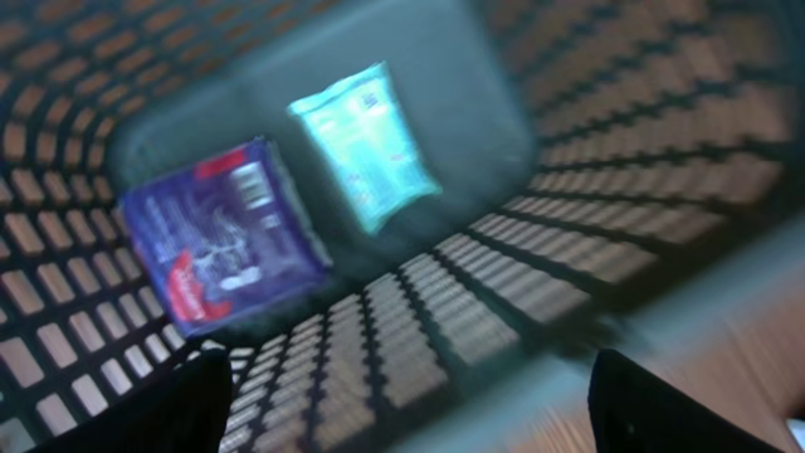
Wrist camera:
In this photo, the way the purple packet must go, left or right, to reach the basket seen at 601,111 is right.
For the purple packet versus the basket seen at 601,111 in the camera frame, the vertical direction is down.
